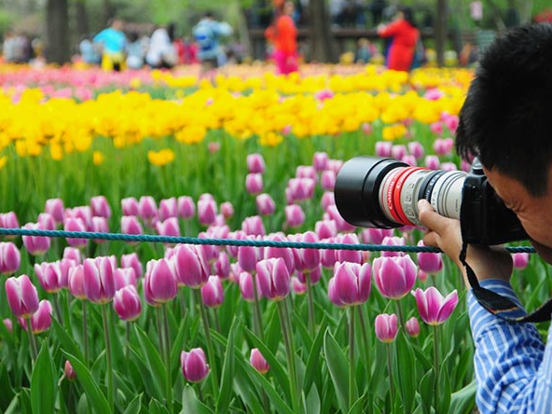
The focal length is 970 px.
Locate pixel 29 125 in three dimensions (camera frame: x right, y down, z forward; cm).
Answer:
(-105, -35, 418)

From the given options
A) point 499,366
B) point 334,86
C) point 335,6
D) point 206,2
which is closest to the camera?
point 499,366

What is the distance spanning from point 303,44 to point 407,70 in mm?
18535

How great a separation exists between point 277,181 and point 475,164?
2675 mm

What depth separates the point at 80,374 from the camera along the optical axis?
73.8 inches

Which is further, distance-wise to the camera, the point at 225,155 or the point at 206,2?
the point at 206,2

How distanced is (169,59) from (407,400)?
1935 cm

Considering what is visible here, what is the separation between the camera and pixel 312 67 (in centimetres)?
1691

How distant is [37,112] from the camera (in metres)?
4.45

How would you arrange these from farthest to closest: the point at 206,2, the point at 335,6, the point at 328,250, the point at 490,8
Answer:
1. the point at 206,2
2. the point at 490,8
3. the point at 335,6
4. the point at 328,250

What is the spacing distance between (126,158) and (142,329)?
2.66 metres

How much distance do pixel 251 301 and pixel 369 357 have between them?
12.4 inches

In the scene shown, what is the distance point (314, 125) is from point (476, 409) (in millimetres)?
2270

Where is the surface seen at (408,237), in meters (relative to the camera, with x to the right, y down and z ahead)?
(0.38, 0.09, 2.79)

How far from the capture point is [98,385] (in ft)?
6.37

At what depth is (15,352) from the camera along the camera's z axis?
2385mm

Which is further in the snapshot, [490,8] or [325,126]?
[490,8]

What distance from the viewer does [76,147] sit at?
4.22 metres

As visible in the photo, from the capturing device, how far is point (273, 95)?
4.80m

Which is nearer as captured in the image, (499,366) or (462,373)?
(499,366)

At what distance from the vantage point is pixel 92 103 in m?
5.55

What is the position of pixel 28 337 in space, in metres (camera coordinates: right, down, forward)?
(-0.58, 0.31, 2.32)

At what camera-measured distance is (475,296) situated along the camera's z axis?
1537 mm
